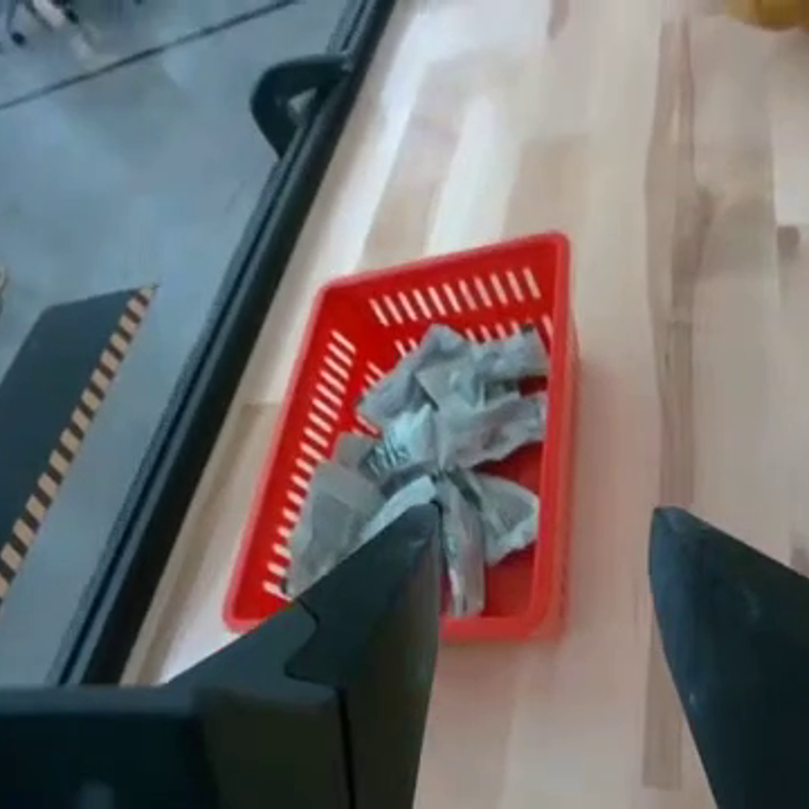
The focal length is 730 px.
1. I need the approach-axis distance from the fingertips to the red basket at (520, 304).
about 19.9cm
